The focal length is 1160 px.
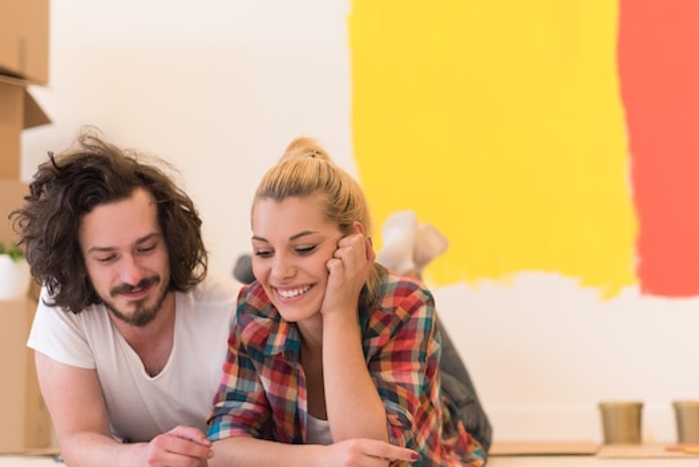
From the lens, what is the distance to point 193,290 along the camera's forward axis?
2.03 metres

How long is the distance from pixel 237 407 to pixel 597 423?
1.80 meters

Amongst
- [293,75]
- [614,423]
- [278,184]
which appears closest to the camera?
[278,184]

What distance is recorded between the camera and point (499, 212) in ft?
11.4

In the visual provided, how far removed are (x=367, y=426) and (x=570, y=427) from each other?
5.95 feet

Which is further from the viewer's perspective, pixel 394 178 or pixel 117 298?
pixel 394 178

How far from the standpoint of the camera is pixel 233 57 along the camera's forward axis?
3639mm

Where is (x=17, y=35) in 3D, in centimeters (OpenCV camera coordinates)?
(-88, -53, 311)

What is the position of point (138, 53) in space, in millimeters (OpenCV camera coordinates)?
(-665, -566, 3676)

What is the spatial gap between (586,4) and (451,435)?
67.5 inches

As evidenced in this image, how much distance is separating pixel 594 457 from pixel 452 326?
93cm

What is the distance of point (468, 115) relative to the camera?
3.50 metres

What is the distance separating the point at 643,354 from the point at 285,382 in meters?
1.83

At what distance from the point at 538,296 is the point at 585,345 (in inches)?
7.7

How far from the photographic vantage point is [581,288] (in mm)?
3417

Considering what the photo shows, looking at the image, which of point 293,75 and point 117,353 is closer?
point 117,353

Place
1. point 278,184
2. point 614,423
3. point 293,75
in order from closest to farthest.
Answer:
point 278,184 → point 614,423 → point 293,75

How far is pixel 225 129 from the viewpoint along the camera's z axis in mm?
3620

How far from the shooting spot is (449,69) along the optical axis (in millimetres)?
3521

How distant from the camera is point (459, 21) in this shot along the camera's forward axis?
11.6ft

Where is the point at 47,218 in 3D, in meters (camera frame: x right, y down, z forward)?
(-0.48, -0.02, 1.85)

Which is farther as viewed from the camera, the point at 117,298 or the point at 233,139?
the point at 233,139

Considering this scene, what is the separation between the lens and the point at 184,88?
3.65 m
